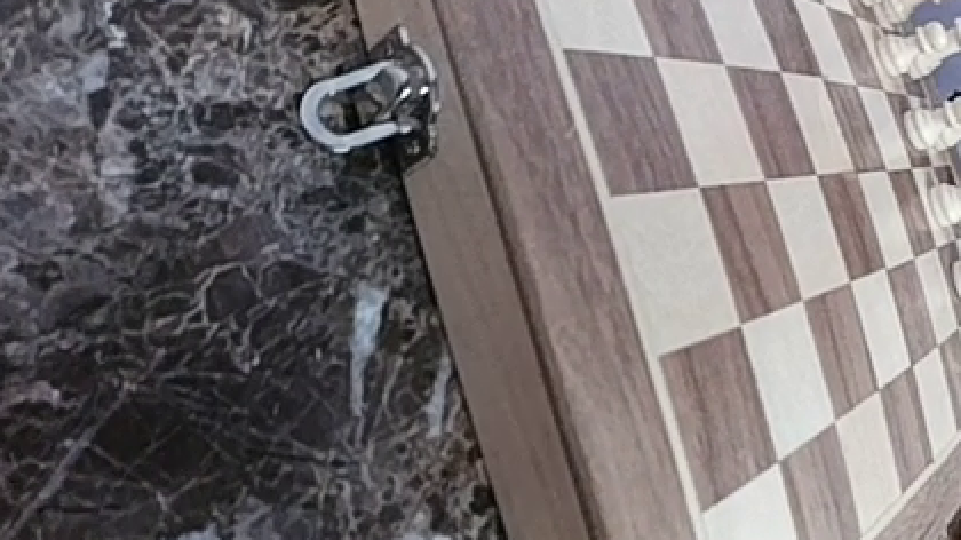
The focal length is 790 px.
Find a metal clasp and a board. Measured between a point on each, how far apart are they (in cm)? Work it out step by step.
Metal clasp: at (380, 104), depth ≈ 13.9 cm
Board: at (737, 419), depth ≈ 15.3 cm
Offset in the image plane ≈ 9.2 cm
Depth offset = 15.3 - 13.9 = 1.4 cm
Straight-line distance = sqrt(offset in the image plane^2 + depth offset^2) = sqrt(9.2^2 + 1.4^2) = 9.3 cm
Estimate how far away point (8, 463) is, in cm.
9.2
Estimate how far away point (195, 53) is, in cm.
12.4
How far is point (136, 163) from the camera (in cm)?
11.4
